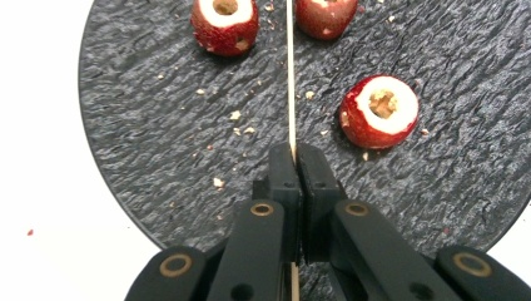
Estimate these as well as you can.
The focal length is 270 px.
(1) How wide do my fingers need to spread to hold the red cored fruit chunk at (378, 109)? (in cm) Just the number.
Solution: 3.0
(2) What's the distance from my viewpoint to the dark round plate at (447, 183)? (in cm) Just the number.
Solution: 11.6
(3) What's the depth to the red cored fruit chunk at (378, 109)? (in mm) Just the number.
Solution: 110
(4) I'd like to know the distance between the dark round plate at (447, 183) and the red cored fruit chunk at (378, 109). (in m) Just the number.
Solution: 0.045
